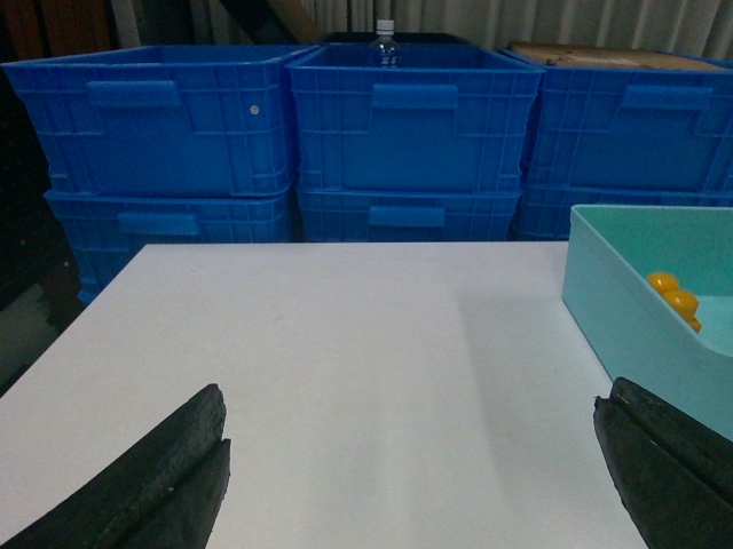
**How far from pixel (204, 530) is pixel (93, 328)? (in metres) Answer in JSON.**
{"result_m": 0.44}

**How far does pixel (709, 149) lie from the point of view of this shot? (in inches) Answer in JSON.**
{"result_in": 25}

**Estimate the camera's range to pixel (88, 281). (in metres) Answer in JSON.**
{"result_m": 0.67}

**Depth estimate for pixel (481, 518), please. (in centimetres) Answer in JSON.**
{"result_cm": 28}

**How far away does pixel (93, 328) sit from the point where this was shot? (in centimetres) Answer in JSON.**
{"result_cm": 46}

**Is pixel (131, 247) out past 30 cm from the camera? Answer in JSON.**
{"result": true}

